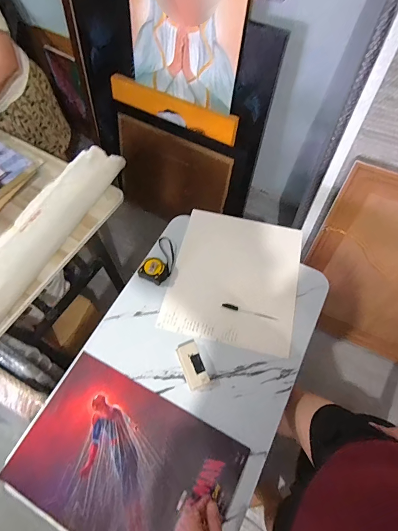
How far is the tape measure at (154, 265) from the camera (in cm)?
89.4
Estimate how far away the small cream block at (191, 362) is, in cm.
76.9
